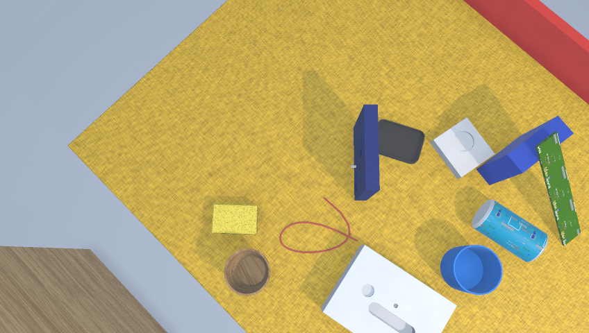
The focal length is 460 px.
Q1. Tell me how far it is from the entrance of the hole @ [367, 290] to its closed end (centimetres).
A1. 0.6

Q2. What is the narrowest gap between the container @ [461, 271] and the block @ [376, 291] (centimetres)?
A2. 2.8

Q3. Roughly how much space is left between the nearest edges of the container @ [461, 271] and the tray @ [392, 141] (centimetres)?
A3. 18.2

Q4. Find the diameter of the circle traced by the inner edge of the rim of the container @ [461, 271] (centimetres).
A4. 8.2

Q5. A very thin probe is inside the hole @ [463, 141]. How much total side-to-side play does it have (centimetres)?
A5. 4.3

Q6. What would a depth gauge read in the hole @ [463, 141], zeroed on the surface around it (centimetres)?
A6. 0.4

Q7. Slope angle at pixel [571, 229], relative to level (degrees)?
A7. 39

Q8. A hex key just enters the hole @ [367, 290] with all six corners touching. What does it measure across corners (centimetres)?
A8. 2.3

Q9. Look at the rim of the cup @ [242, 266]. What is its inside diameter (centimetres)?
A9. 7.5

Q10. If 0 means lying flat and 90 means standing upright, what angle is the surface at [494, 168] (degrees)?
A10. 90

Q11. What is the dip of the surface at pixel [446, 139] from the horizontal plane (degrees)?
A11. 0

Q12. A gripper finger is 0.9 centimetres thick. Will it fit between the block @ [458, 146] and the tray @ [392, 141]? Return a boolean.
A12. True

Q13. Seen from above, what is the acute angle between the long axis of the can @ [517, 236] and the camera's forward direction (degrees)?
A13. 55

